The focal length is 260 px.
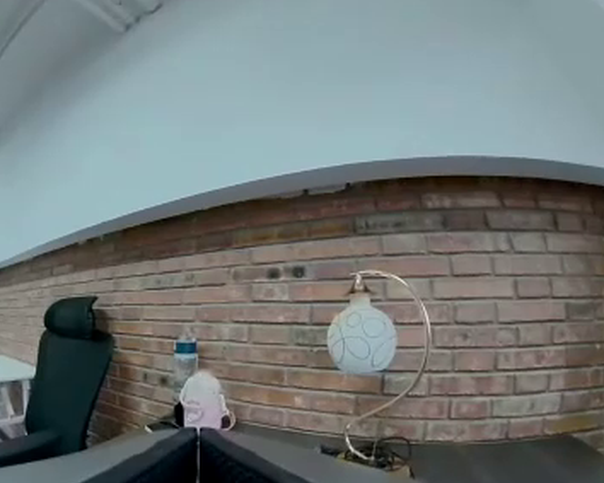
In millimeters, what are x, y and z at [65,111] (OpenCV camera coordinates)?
(-1286, -884, 1079)

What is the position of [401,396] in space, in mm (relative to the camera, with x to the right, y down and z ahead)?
(193, 257, 419)

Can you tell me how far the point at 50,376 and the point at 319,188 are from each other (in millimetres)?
1196

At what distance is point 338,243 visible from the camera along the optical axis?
73.5 cm

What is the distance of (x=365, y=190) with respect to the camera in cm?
76.8

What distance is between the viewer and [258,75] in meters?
0.79

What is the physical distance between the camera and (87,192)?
2.672 feet

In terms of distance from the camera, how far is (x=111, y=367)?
71.7 cm

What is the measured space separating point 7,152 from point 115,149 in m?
1.78

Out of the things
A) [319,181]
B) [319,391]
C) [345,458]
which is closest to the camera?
[345,458]

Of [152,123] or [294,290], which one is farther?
[152,123]

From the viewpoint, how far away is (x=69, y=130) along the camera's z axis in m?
1.00

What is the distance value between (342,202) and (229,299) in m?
0.43

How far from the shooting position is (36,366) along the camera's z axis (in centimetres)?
59.5

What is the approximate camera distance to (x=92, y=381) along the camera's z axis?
56.2 cm

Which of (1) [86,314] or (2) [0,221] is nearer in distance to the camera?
(1) [86,314]

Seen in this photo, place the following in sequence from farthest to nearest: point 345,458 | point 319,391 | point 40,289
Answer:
1. point 40,289
2. point 319,391
3. point 345,458

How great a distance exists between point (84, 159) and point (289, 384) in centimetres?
123.4

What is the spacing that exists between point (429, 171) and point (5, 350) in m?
2.42

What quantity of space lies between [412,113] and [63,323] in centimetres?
131.1

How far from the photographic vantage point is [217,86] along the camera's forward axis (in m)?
0.81

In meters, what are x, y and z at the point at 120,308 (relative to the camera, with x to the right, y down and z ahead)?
(-0.680, 0.237, 0.788)

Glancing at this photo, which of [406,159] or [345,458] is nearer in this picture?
[345,458]
